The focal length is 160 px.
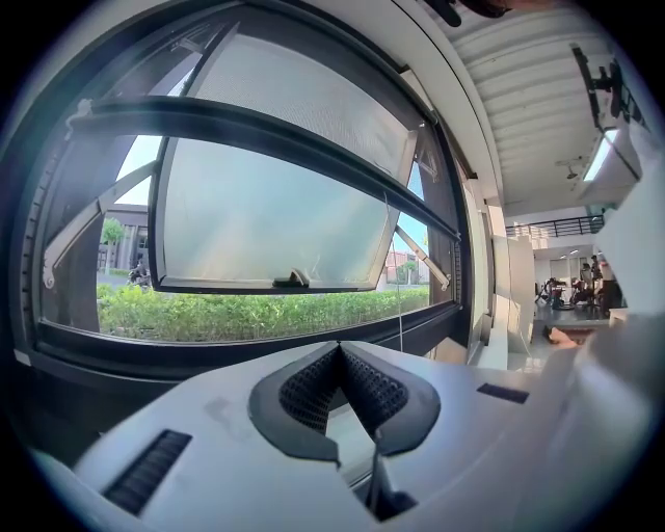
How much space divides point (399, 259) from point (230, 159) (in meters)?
0.668

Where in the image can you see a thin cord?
(399,314)

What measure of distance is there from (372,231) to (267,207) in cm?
40.9

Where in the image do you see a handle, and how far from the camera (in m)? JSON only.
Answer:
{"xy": [293, 278], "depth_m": 0.480}

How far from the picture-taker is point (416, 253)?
0.556 meters

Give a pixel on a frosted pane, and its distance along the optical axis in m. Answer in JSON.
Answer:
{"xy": [260, 223], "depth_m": 0.406}

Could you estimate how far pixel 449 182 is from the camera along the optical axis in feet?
1.476

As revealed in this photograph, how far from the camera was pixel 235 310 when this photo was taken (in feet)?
3.007

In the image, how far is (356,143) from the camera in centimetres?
46.8

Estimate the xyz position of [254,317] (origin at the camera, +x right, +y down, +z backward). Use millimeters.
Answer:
(-504, 326, -883)

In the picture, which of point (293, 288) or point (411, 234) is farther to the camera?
point (411, 234)

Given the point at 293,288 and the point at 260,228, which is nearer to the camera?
the point at 260,228

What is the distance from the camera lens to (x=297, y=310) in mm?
1096

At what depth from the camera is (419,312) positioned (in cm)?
27.3

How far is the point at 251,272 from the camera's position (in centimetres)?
42.7

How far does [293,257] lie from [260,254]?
0.104 m

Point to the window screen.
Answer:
(312,88)

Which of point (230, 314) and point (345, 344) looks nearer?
point (345, 344)

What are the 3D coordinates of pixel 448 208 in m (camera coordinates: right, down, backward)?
(0.387, -0.194, -0.454)

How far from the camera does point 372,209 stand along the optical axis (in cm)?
59.5

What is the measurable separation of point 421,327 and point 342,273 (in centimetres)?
39.7
